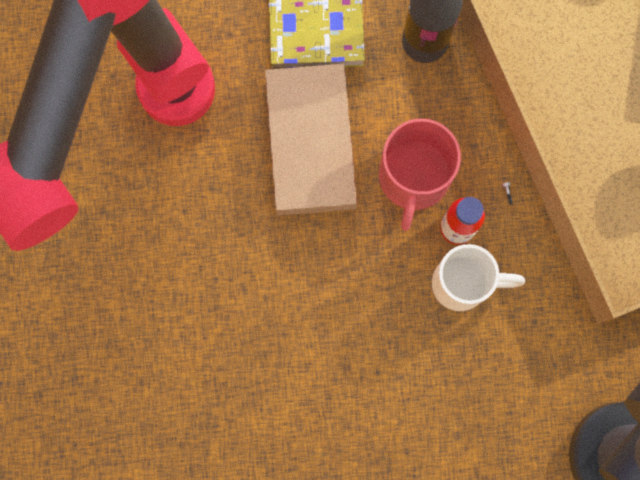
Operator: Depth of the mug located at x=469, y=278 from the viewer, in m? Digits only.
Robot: 1.35
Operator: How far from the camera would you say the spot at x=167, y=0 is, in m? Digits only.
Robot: 1.42
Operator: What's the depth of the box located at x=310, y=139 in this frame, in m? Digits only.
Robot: 1.35
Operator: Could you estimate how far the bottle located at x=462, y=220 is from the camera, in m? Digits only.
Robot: 1.25
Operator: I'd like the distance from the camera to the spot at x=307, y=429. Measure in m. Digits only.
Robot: 1.33
